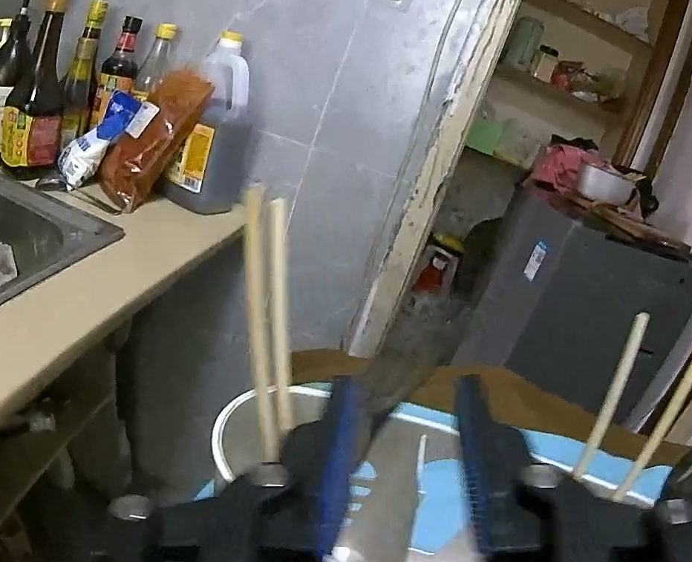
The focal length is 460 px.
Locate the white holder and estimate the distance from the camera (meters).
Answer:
[229, 426], 0.135 meters

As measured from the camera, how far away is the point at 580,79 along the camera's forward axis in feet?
5.356

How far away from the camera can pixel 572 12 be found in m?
1.530

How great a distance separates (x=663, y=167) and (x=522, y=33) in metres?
0.807

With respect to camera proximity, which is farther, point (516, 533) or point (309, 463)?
point (309, 463)

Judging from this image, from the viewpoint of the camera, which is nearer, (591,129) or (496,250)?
(496,250)

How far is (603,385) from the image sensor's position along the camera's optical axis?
1.106 meters

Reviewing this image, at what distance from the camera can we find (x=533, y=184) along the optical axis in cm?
160.1

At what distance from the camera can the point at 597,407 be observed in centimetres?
113.6

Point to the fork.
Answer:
(399, 374)

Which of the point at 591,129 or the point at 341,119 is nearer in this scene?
the point at 341,119

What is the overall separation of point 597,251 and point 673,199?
2.269 ft

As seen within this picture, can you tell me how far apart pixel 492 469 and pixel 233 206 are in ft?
2.145

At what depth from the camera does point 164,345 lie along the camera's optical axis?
823 millimetres

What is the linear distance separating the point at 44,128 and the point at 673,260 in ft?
4.443

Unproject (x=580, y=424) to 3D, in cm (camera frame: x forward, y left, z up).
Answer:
(39.5, -22.9, -14.5)

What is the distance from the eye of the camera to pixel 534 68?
164.4 centimetres

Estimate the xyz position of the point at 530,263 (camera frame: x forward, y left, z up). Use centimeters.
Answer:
(111.8, -47.8, 4.6)

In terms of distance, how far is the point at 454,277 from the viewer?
1664mm
